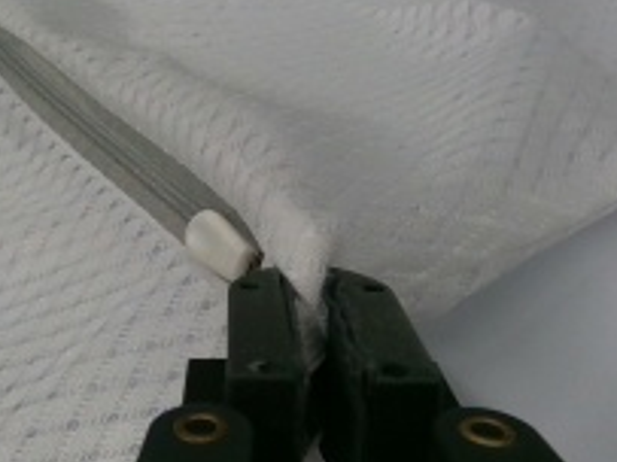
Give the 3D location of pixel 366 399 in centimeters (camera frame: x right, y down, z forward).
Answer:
(0.6, 1.8, 7.1)

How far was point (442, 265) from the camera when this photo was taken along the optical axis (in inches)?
5.51

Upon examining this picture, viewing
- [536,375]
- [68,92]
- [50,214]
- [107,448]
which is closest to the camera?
[107,448]

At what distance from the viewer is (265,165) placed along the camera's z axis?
14.7 centimetres

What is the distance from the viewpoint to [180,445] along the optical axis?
64mm

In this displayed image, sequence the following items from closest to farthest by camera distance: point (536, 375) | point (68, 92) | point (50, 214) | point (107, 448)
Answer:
point (107, 448), point (536, 375), point (50, 214), point (68, 92)

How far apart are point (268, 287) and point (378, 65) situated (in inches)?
4.92

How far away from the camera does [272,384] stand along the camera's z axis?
0.072m

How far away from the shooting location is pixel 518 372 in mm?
136

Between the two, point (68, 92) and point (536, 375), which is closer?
point (536, 375)

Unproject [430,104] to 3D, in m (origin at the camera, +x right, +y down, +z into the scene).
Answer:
(0.033, -0.034, 0.188)

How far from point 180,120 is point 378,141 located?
52 millimetres

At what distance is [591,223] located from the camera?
15.0 cm

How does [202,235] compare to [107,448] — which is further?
[202,235]

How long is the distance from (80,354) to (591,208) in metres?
0.115

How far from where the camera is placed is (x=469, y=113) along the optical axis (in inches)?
7.20

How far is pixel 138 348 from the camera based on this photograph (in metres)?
0.133

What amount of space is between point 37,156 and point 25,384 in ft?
0.248

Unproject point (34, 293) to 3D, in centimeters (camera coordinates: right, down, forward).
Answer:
(-6.6, 1.5, 15.2)

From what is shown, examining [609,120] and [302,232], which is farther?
[609,120]

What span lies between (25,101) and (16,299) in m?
0.071

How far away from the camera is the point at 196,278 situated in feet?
0.482

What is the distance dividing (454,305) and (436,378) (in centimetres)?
6.2
